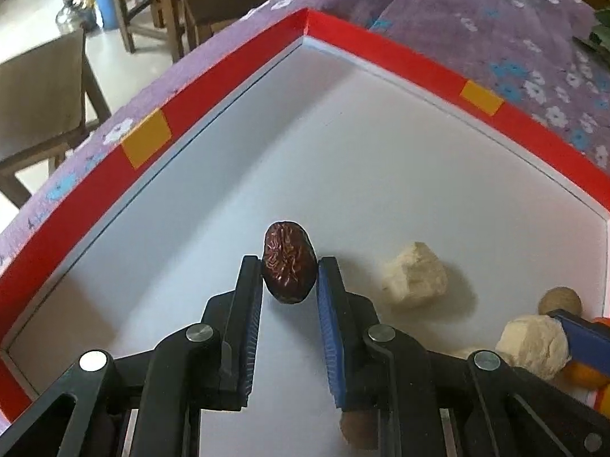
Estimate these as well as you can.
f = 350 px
I'm about to grab the single wrinkled dark red date at (289,261). How wide is it?
Options: 4 cm | 2 cm
2 cm
The single wrinkled dark red date at (289,261): how long in cm? Roughly is fine.
3 cm
